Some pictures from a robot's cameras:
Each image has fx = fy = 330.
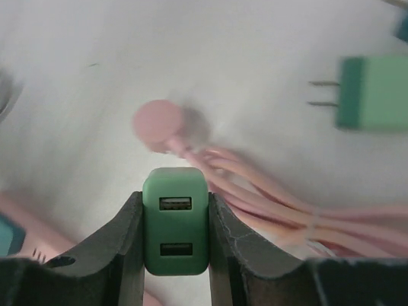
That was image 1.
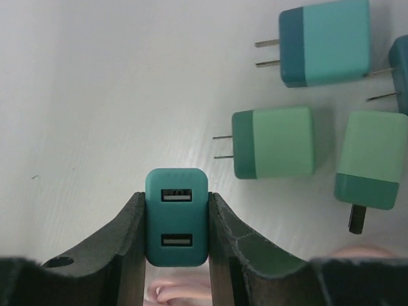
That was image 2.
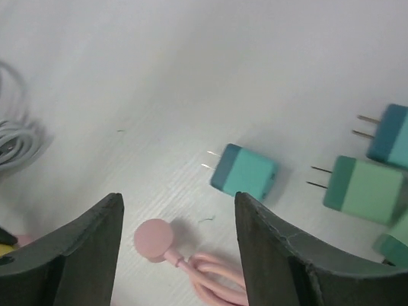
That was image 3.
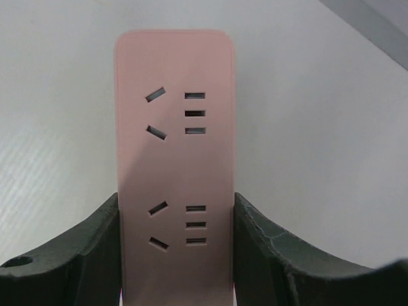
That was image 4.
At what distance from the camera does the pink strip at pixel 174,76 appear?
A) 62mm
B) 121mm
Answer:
B
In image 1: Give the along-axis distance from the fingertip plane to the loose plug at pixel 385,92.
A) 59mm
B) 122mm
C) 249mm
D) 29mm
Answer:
A
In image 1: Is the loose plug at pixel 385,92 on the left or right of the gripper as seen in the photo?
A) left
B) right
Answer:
B
